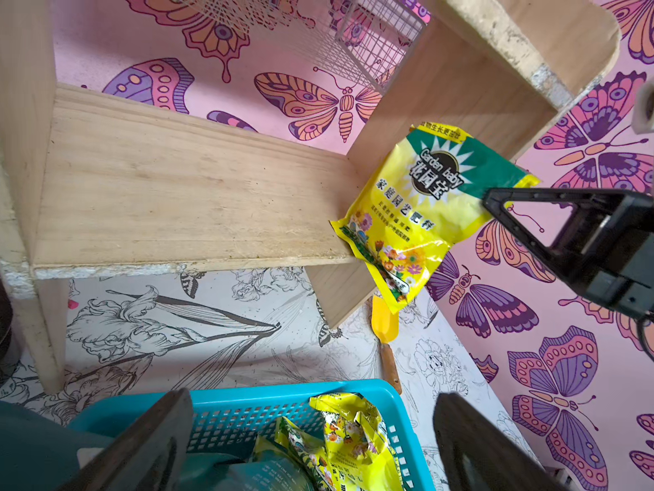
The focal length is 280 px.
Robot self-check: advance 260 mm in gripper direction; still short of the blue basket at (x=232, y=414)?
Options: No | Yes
No
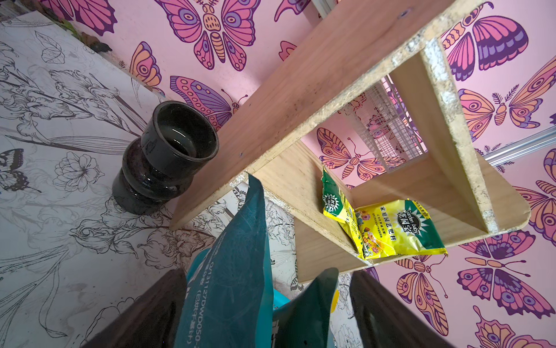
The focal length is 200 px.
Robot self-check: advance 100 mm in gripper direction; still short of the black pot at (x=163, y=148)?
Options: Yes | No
Yes
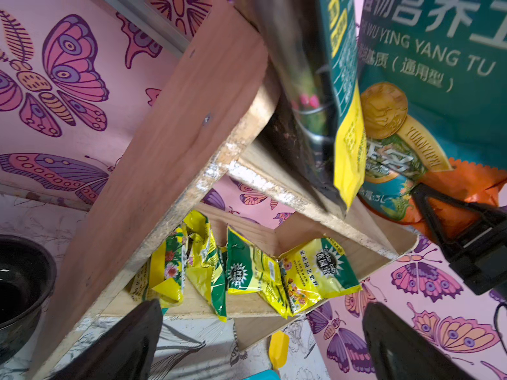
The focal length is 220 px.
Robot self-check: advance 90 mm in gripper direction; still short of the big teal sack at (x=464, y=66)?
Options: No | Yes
Yes
